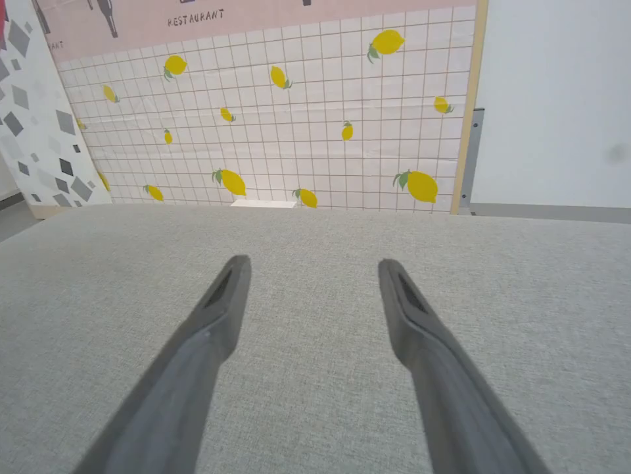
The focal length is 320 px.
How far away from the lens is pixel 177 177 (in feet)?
3.61

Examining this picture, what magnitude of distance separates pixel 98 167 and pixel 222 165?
53.5 centimetres

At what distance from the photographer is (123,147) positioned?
109.4cm

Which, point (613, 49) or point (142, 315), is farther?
point (613, 49)

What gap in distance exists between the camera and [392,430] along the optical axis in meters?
0.19

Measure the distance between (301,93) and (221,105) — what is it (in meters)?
0.24

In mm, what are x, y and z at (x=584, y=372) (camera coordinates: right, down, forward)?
(170, 86, 207)

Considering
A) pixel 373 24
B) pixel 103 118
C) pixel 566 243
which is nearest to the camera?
pixel 566 243

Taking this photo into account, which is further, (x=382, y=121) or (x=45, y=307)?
(x=382, y=121)

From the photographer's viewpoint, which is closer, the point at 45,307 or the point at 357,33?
the point at 45,307

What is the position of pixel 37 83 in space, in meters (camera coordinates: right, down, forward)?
(-0.957, -0.530, 1.046)

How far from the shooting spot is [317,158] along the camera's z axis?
0.93 metres

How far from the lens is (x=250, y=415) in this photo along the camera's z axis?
20.2 centimetres

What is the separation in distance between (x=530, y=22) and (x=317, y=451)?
1.04m

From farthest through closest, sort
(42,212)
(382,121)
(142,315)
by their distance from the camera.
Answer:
1. (42,212)
2. (382,121)
3. (142,315)

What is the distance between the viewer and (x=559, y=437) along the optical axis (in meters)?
0.18

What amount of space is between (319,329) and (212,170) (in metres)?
0.91

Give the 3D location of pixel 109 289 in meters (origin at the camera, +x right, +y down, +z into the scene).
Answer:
(-0.208, 0.054, 0.319)

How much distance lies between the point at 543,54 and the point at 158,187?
1.22 meters

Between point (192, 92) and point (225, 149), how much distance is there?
182mm

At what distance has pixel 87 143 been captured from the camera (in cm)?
112.4

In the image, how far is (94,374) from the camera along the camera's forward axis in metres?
0.23

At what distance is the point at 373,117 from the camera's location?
33.00 inches
